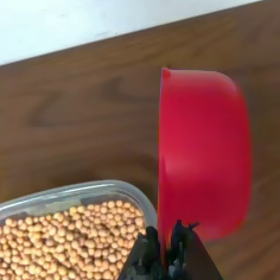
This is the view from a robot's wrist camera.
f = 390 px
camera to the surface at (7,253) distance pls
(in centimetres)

Around 33.2 cm.

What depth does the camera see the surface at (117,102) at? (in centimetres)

Around 45.5 cm.

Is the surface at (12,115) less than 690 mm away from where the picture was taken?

Yes.

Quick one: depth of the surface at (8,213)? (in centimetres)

Around 33.7 cm.

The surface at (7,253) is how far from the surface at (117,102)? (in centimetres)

Around 20.5 cm.

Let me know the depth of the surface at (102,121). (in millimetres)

Around 446 mm.

